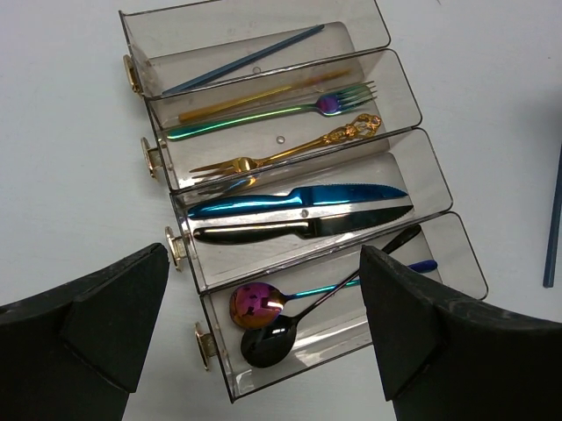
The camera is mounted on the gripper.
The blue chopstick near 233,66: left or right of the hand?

left

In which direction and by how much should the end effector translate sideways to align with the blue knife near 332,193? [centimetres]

right: 6.1

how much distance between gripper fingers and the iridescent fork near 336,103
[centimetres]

25.9

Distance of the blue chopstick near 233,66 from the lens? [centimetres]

35.3

